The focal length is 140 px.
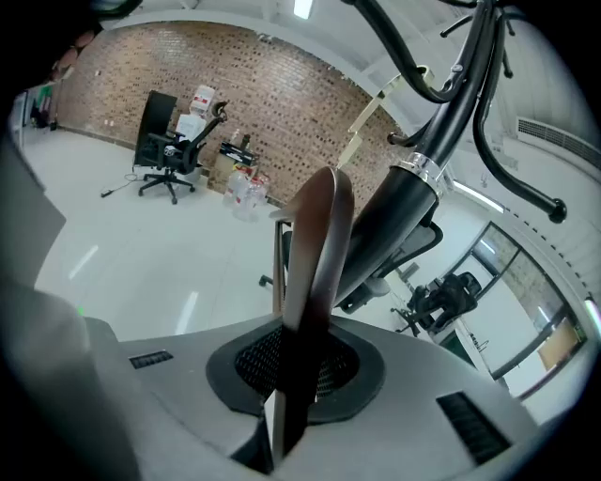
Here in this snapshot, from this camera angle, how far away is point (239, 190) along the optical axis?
2779mm

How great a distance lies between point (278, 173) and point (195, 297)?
368.2 centimetres

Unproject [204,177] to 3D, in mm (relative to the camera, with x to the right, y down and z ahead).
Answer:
(-2819, -1908, 3658)

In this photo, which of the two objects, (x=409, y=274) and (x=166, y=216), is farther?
(x=409, y=274)

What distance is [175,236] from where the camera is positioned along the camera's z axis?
1.897 metres

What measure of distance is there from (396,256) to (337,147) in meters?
3.701

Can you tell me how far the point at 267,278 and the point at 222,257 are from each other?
0.817 meters

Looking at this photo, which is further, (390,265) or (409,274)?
(409,274)

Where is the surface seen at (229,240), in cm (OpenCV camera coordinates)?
(-124.1, 2.2, 246.7)

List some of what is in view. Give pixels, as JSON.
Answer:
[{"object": "dark brown wooden hanger", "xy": [315, 240]}]

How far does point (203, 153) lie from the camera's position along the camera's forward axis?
3.190m

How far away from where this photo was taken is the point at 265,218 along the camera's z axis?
144.06 inches

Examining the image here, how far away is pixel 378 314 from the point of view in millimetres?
3148

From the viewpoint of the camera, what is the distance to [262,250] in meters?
2.743

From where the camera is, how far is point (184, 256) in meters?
1.775

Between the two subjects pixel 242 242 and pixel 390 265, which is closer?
pixel 390 265

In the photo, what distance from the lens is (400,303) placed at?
4027 millimetres

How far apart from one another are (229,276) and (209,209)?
1730 mm
